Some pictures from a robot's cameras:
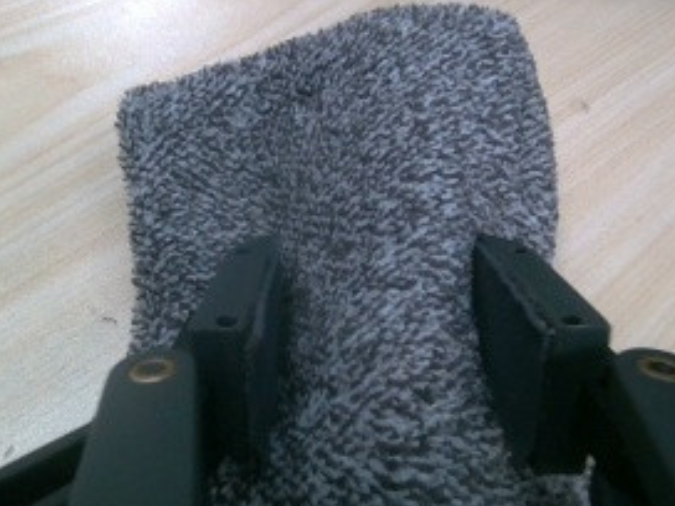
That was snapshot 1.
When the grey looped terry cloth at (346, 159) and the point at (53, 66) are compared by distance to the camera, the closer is the grey looped terry cloth at (346, 159).
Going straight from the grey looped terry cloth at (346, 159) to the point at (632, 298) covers 86 millimeters.
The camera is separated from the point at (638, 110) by 170 millimeters.
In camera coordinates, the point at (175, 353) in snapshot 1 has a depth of 72 millimeters.
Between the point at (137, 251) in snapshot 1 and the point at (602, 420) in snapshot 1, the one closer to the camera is the point at (602, 420) in snapshot 1.
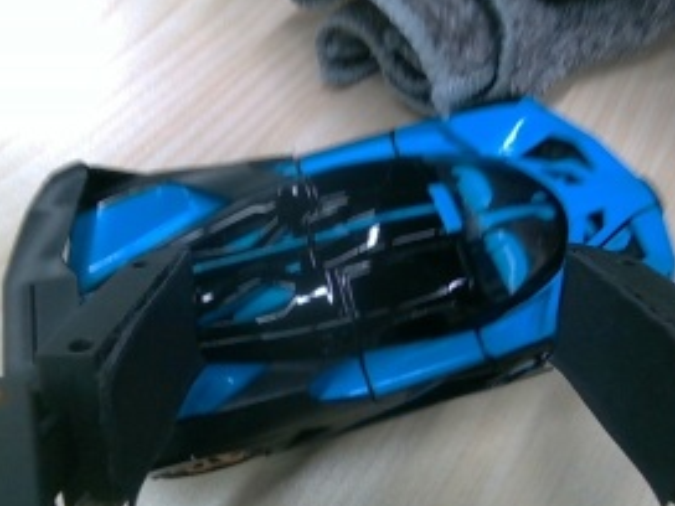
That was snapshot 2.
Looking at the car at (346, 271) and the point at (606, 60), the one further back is the point at (606, 60).
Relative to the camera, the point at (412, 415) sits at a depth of 127 millimeters.
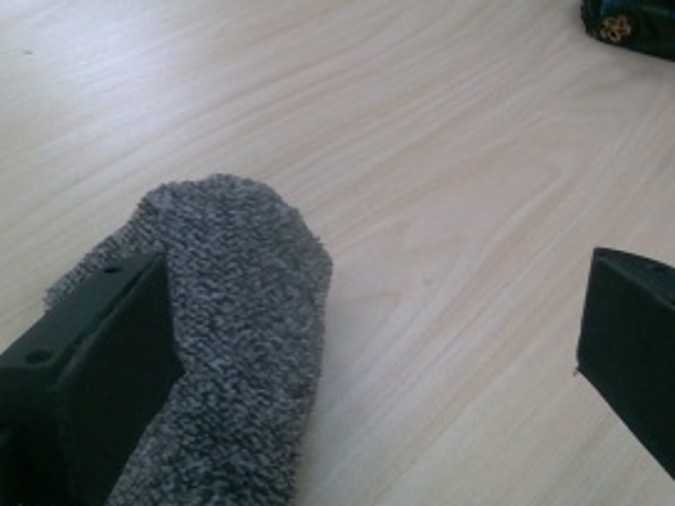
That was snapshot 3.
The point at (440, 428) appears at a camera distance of 188 millimeters.
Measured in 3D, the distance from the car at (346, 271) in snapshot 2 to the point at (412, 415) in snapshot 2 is 43 millimeters.
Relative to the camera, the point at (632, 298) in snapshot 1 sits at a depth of 140 millimeters.
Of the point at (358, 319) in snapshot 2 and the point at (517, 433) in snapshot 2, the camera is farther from the point at (517, 433) in snapshot 2.
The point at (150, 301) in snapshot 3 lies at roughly 89 millimeters from the camera.
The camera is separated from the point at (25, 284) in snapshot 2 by 105 millimeters.
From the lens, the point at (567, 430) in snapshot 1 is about 74 millimeters away.
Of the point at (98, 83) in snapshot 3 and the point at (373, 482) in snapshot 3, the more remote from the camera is the point at (98, 83) in snapshot 3.
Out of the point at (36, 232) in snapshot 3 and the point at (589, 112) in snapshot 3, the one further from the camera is the point at (589, 112) in snapshot 3.
